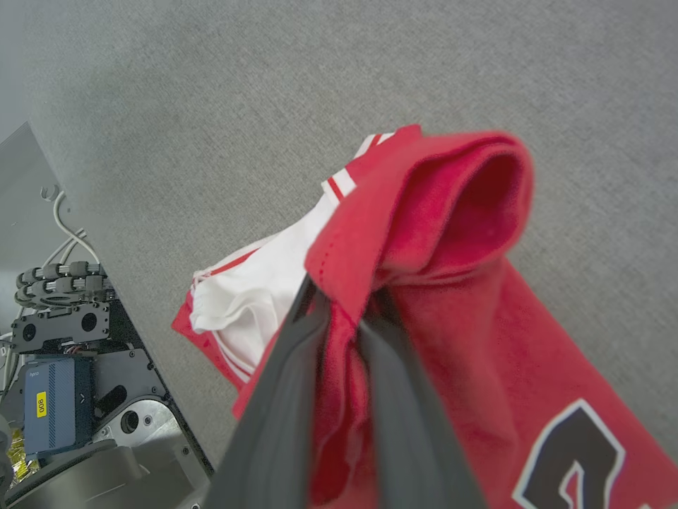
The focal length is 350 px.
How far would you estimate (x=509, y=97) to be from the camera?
20.0cm

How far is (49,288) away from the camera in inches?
17.45

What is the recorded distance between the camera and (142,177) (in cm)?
25.4

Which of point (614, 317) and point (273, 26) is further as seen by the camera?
point (273, 26)

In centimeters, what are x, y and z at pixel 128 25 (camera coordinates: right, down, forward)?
(-17.9, -19.5, 28.6)

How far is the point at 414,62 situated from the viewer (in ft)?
0.714

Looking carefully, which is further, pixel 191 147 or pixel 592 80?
pixel 191 147

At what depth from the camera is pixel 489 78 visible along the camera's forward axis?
0.206 meters

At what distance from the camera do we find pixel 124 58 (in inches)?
11.02

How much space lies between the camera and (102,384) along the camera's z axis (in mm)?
461

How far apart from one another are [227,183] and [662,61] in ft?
0.895

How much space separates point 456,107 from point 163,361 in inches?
9.80

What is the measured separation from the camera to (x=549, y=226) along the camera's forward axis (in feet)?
0.586

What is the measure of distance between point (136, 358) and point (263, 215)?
1.197 ft

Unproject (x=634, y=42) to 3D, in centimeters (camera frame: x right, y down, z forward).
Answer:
(17.6, -12.6, 19.8)

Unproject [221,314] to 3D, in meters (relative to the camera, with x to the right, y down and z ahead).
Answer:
(-0.065, 0.033, 0.191)

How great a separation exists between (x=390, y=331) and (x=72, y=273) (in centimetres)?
51.4

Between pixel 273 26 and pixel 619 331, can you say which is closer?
pixel 619 331

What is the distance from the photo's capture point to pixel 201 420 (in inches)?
8.64

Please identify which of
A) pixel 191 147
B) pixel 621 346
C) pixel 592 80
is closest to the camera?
pixel 621 346

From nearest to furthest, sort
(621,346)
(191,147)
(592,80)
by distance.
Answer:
(621,346) → (592,80) → (191,147)

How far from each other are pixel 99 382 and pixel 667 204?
0.603 metres

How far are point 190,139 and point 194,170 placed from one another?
24 mm
